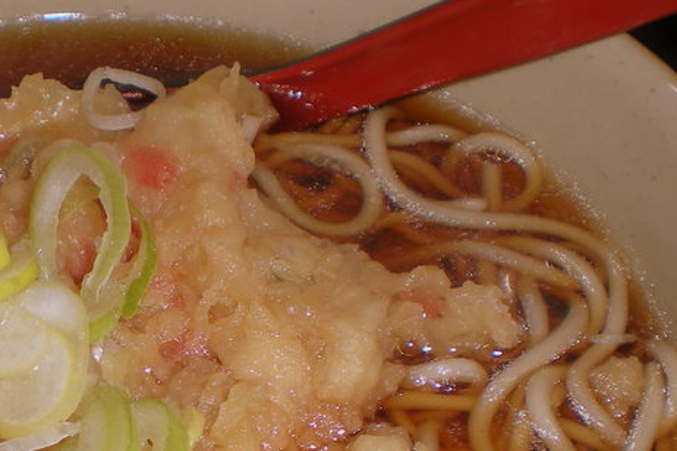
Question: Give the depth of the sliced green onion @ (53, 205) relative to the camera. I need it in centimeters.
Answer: 30.6 centimeters.

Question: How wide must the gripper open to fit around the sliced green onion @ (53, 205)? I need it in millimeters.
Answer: 17 millimeters wide.

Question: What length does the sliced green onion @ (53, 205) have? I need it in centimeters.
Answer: Somewhere around 2.9 centimeters.

